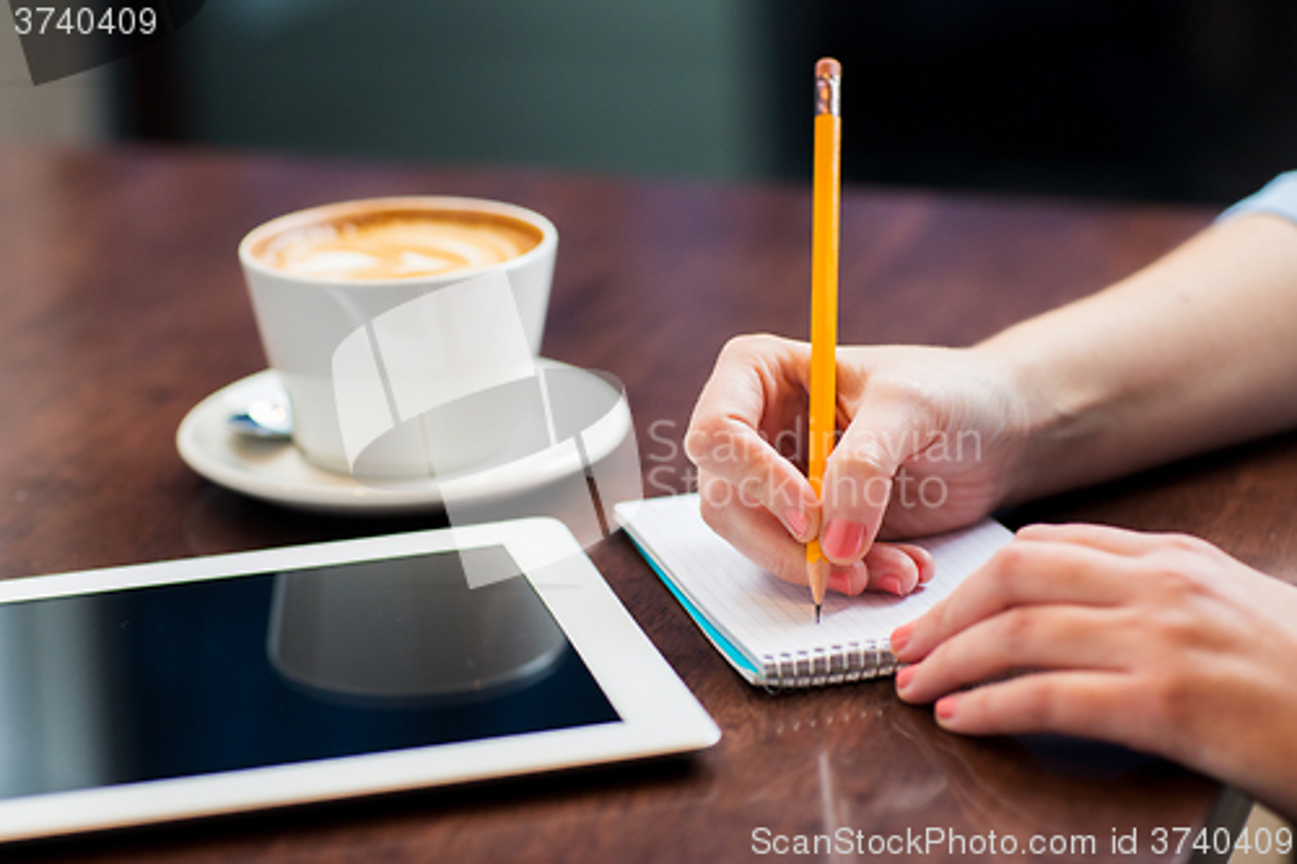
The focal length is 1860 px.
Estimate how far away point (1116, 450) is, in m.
0.674
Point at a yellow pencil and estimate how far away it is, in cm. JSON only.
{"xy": [823, 297], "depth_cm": 56.5}
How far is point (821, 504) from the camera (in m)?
0.568
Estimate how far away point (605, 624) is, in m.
0.565
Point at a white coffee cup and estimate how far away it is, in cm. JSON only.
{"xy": [361, 302], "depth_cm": 65.1}
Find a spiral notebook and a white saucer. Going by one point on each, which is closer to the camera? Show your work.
Spiral notebook: at (779, 605), depth ≈ 58.1 cm
White saucer: at (338, 489), depth ≈ 63.9 cm
Comparison: 58.1 < 63.9
Closer to the camera: spiral notebook
